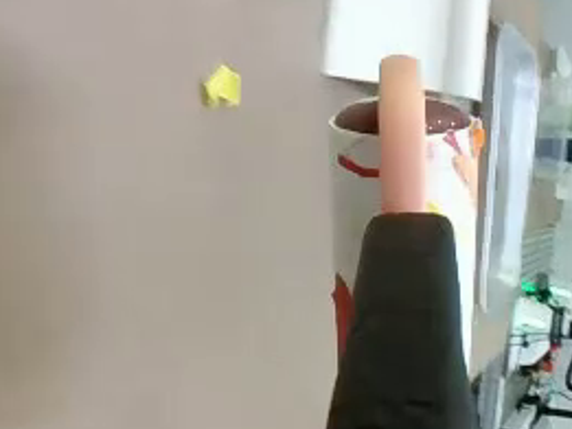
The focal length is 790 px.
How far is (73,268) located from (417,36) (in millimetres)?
307

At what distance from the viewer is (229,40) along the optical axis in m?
0.406

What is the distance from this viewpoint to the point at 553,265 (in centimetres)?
345.9

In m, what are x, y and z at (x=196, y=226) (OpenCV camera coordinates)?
(-0.045, 0.006, 0.397)

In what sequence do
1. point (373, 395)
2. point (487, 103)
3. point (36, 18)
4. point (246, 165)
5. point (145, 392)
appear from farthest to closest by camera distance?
point (487, 103)
point (246, 165)
point (145, 392)
point (36, 18)
point (373, 395)

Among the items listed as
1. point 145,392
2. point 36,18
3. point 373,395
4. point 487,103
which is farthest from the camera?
point 487,103

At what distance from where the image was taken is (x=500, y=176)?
3.527 ft

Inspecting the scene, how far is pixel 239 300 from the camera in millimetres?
447

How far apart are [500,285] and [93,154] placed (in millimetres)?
899

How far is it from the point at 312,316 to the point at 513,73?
0.678 m

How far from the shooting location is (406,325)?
0.115 metres

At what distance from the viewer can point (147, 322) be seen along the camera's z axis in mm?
366

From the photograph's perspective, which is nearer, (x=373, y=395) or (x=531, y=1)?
(x=373, y=395)

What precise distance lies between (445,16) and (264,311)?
0.776ft

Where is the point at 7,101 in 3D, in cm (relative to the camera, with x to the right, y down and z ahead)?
(-10.0, -4.1, 27.4)

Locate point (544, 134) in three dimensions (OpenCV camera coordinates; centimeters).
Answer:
(79.8, -25.5, 237.4)

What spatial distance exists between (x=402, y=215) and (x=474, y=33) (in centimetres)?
40.2

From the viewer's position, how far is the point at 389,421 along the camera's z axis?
95 mm

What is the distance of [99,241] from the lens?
0.330 metres

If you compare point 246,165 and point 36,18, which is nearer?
point 36,18

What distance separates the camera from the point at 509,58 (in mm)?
1051

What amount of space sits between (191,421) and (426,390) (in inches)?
12.84
